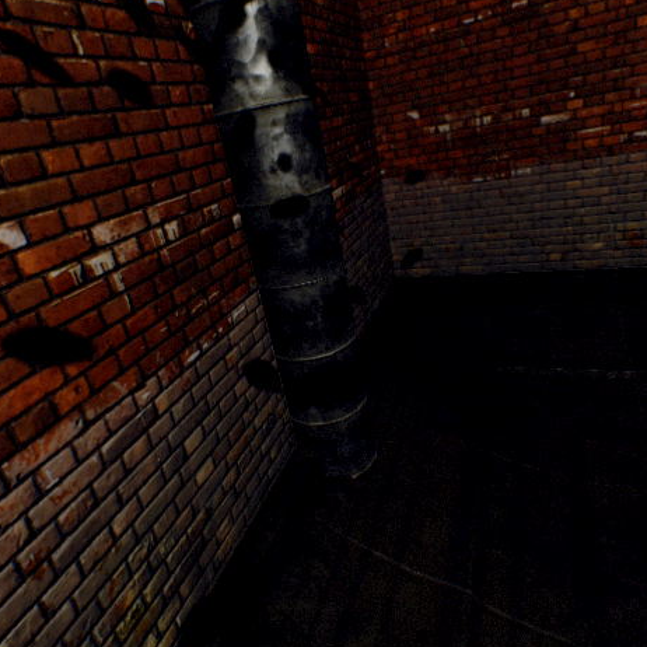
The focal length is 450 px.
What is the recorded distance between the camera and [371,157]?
4988 mm

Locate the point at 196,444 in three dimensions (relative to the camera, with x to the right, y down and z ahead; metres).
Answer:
(-0.64, 0.60, 2.26)

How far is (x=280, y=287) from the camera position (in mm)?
2660

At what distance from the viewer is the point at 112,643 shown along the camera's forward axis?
182 centimetres

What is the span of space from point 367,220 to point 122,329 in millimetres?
3485

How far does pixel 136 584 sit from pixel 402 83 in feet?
16.5

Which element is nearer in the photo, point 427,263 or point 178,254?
point 178,254

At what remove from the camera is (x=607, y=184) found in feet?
15.2

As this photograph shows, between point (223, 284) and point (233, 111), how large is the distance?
918 millimetres

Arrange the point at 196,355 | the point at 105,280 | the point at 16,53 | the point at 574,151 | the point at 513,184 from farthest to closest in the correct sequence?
the point at 513,184 > the point at 574,151 > the point at 196,355 > the point at 105,280 > the point at 16,53

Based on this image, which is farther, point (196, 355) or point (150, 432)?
point (196, 355)

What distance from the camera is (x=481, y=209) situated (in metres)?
5.16

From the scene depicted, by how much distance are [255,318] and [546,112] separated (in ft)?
12.6

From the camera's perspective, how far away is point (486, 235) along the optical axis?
5.28m

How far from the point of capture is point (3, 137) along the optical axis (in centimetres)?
135

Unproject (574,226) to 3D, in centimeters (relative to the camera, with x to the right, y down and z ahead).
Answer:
(271, -107, 491)

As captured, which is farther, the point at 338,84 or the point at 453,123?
the point at 453,123

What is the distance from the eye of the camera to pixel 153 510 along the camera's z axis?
200 centimetres

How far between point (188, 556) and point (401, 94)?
4791 mm

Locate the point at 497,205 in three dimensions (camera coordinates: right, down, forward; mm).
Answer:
(1963, -1358, 5078)

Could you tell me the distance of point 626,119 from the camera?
4.33 meters

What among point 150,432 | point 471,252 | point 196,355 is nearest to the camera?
point 150,432

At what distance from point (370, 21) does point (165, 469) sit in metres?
4.86
